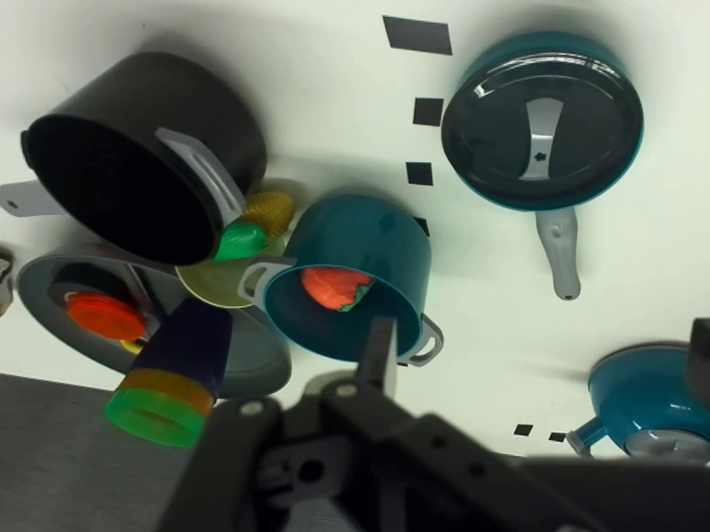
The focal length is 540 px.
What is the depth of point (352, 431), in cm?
10.3
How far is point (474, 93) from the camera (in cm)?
29.6
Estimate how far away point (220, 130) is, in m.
0.31
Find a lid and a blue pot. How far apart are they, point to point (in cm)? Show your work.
Lid: at (541, 123), depth: about 31.3 cm
Blue pot: at (358, 235), depth: about 36.2 cm
Offset in the image plane: about 12.8 cm
Depth offset = 36.2 - 31.3 = 4.9 cm
Total distance = sqrt(offset in the image plane^2 + depth offset^2) = sqrt(12.8^2 + 4.9^2) = 13.7 cm
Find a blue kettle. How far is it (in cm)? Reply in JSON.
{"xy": [657, 422], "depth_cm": 45.3}
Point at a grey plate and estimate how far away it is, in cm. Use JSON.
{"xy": [259, 352], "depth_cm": 56.0}
